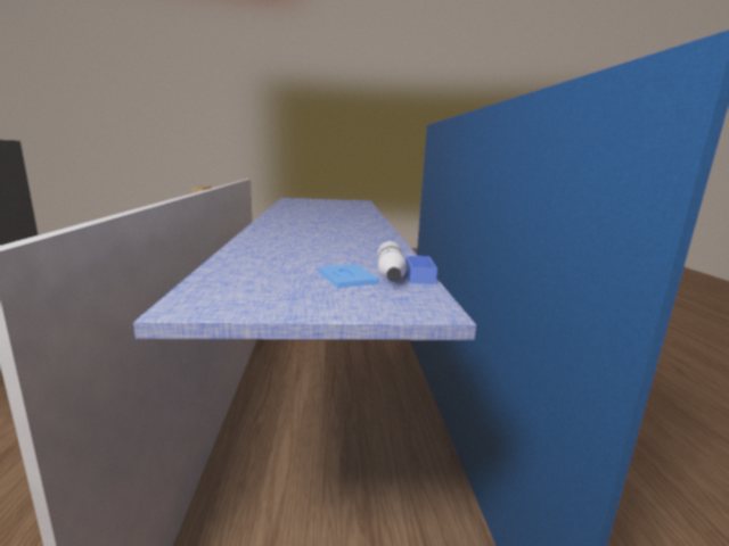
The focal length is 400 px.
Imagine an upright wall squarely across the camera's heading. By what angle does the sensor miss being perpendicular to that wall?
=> Approx. 74 deg.
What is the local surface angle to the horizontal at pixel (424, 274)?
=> Approx. 89 deg.
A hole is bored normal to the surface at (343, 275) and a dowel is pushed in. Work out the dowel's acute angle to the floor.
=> Approx. 86 deg.
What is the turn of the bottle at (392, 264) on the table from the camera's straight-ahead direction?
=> Approx. 0 deg.
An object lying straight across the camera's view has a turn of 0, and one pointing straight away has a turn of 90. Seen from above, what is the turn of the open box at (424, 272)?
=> Approx. 90 deg.
